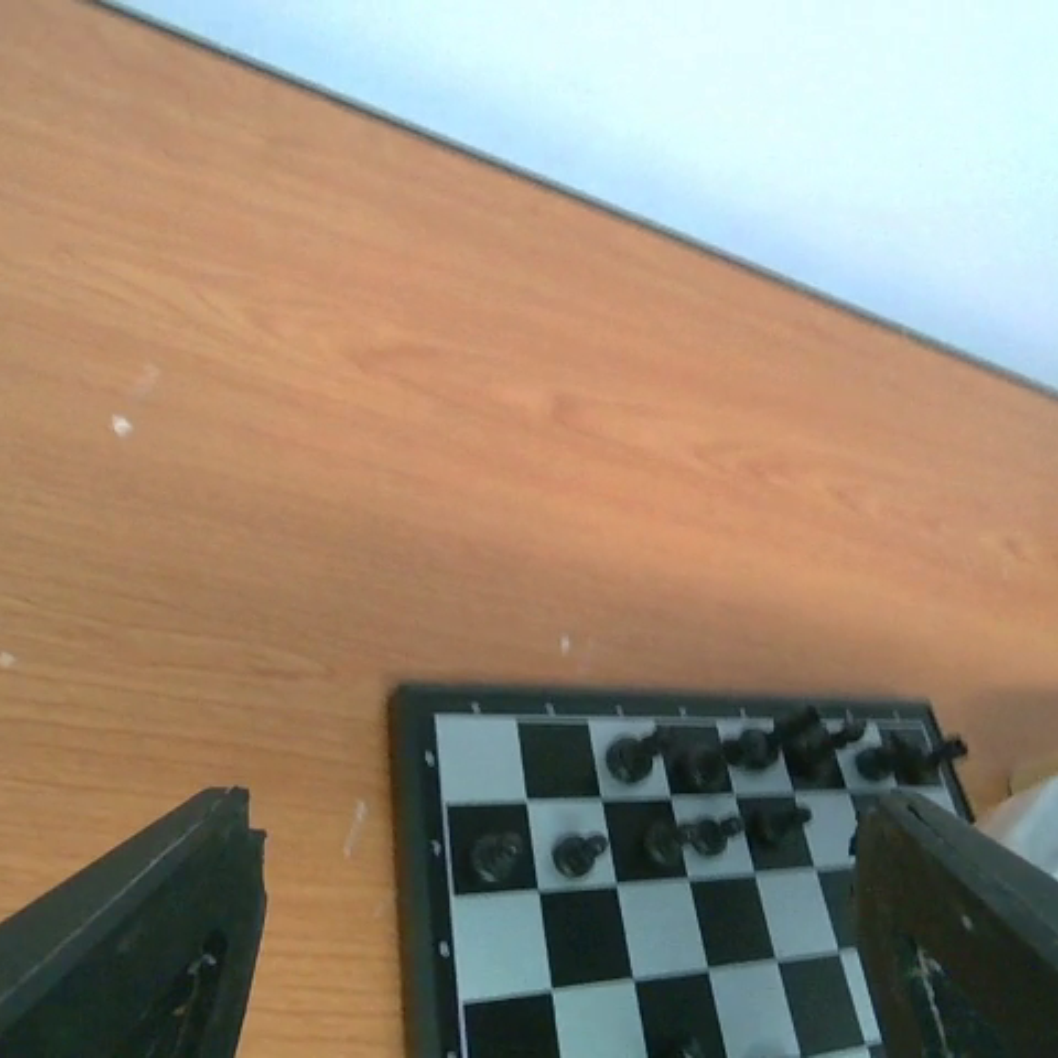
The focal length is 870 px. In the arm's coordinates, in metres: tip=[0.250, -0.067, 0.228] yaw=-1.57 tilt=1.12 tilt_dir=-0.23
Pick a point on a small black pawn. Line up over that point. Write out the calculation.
Small black pawn: at (631, 754)
Where the gripper would land: (251, 1045)
Error right in the picture ≈ 0.122 m
Error up in the picture ≈ 0.103 m
Picture right, in the arm's axes = (cos(yaw), sin(yaw)) = (cos(-1.57), sin(-1.57)) = (0.001, -1.000)
Picture up, in the arm's axes = (-sin(yaw), cos(yaw)) = (1.000, 0.001)
Move = error right * picture right + error up * picture up = 0.122 * (0.001, -1.000) + 0.103 * (1.000, 0.001) = (0.103, -0.122) m
Goal = tip + move = (0.250, -0.067) + (0.103, -0.122) = (0.353, -0.189) m
Length of the move = sqrt(0.103^2 + (-0.122)^2) = 0.160 m
Lined up already (within 0.02 m)? 0.160 >= 0.02, so no
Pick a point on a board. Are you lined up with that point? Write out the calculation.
Board: at (724, 957)
Where the gripper would land: (251, 1045)
Error right in the picture ≈ 0.161 m
Error up in the picture ≈ 0.034 m
Picture right, in the arm's axes = (cos(yaw), sin(yaw)) = (cos(-1.57), sin(-1.57)) = (0.001, -1.000)
Picture up, in the arm's axes = (-sin(yaw), cos(yaw)) = (1.000, 0.001)
Move = error right * picture right + error up * picture up = 0.161 * (0.001, -1.000) + 0.034 * (1.000, 0.001) = (0.034, -0.161) m
Goal = tip + move = (0.250, -0.067) + (0.034, -0.161) = (0.284, -0.228) m
Length of the move = sqrt(0.034^2 + (-0.161)^2) = 0.165 m
Lined up (within 0.02 m)? 0.165 >= 0.02, so no
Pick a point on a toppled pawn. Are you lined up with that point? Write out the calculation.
Toppled pawn: at (578, 849)
Where the gripper would land: (251, 1045)
Error right in the picture ≈ 0.098 m
Error up in the picture ≈ 0.063 m
Picture right, in the arm's axes = (cos(yaw), sin(yaw)) = (cos(-1.57), sin(-1.57)) = (0.001, -1.000)
Picture up, in the arm's axes = (-sin(yaw), cos(yaw)) = (1.000, 0.001)
Move = error right * picture right + error up * picture up = 0.098 * (0.001, -1.000) + 0.063 * (1.000, 0.001) = (0.063, -0.098) m
Goal = tip + move = (0.250, -0.067) + (0.063, -0.098) = (0.313, -0.165) m
Length of the move = sqrt(0.063^2 + (-0.098)^2) = 0.117 m
Lined up (within 0.02 m)? 0.117 >= 0.02, so no
